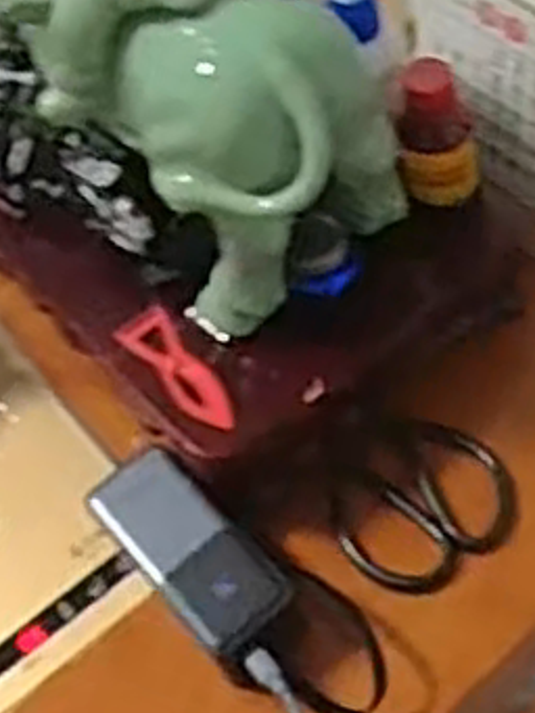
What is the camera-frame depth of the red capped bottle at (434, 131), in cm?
77.0
